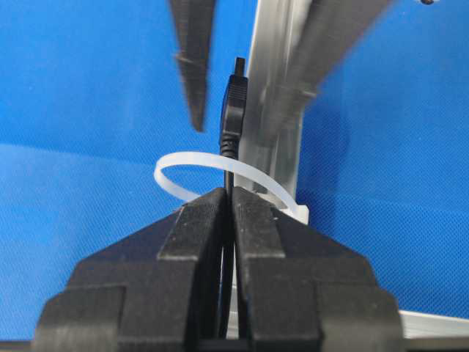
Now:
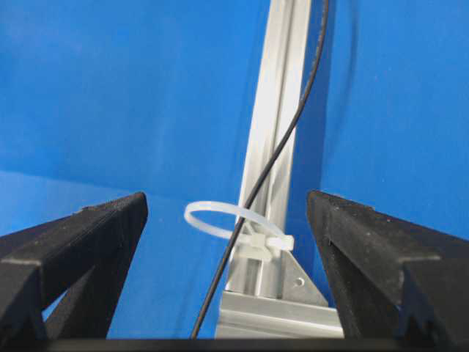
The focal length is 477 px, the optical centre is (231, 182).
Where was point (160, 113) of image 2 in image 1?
[132, 59]
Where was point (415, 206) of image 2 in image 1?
[462, 169]
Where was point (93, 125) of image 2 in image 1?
[47, 76]
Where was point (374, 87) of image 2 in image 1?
[402, 24]
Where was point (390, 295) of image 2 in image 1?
on the gripper
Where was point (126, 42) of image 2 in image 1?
out of view
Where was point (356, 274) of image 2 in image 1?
on the gripper
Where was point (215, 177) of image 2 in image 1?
[203, 136]
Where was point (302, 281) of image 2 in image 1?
hidden
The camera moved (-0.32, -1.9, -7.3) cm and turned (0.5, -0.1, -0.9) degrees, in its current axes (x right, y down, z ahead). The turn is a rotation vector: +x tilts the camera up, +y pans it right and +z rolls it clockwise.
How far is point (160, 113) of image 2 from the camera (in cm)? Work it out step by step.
Match in image 1: (132, 59)
Lens distortion: small
Corrected for the turn = (132, 59) rotated by (-0.5, 0.1, 0.9) degrees = (135, 62)
Disparity in y = 62 - 113 = -51 px
Pixels from centre = 62 - 182 = -120 px
Depth = (focal length × move down - pixels from centre × move ahead) / disparity = (477 × (-1.9) - (-120) × (-7.3)) / (-51) = (-906.3 - 876) / (-51) = -1782.3 / (-51) = 34.9 cm
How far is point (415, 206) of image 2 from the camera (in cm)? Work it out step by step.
Match in image 1: (462, 169)
Lens distortion: small
Corrected for the turn = (462, 169) rotated by (-0.5, 0.1, 0.9) degrees = (463, 177)
Disparity in x = 463 - 415 = 48 px
Pixels from centre = 463 - 231 = 232 px
Depth = (focal length × move right - pixels from centre × move ahead) / disparity = (477 × (-0.32) - 232 × (-7.3)) / 48 = (-152.64 - (-1693.6)) / 48 = 1540.96 / 48 = 32.1 cm
